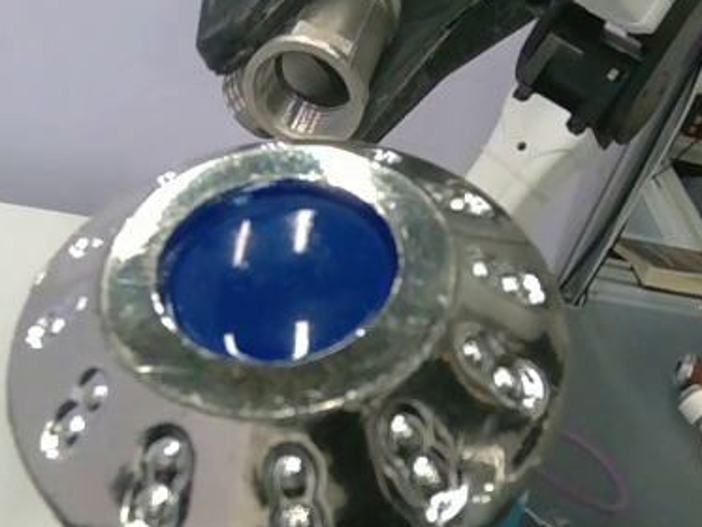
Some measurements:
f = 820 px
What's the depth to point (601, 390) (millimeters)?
approximately 823 mm

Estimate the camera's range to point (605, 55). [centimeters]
approximately 54.9 cm

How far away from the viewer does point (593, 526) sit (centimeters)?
approximately 68.3 cm

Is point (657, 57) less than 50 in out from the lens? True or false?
true

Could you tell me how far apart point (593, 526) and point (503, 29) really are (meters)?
approximately 0.574 m

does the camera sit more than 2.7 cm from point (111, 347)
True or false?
true

